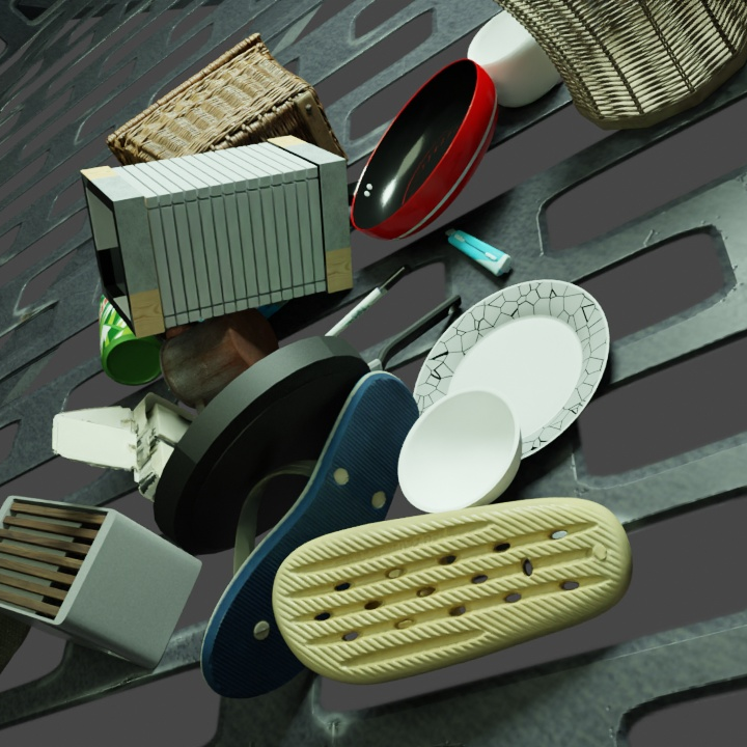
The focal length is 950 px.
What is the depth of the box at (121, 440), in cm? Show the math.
Edges: (55, 415), (164, 468)
Actual size across the line of sight ≈ 12.5 cm
Size in the image = sqrt((164 - 55)^2 + (468 - 415)^2) = 121 px
Distance = focal length * actual size / size in the image = 950 * 12.5 / 121 = 98.1 cm
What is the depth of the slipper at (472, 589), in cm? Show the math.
Edges: (275, 623), (631, 551)
Actual size across the line of sight ≈ 26.4 cm
Size in the image = sqrt((631 - 275)^2 + (623 - 551)^2) = 363 px
Distance = focal length * actual size / size in the image = 950 * 26.4 / 363 = 69.1 cm
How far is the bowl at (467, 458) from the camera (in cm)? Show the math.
Edges: (400, 451), (521, 451)
Actual size across the line of sight ≈ 9.5 cm
Size in the image = 521 - 400 = 121 px
Distance = focal length * actual size / size in the image = 950 * 9.5 / 121 = 74.6 cm
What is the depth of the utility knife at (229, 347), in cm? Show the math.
Edges: (161, 371), (277, 340)
Actual size across the line of sight ≈ 14.6 cm
Size in the image = sqrt((277 - 161)^2 + (371 - 340)^2) = 120 px
Distance = focal length * actual size / size in the image = 950 * 14.6 / 120 = 115.6 cm
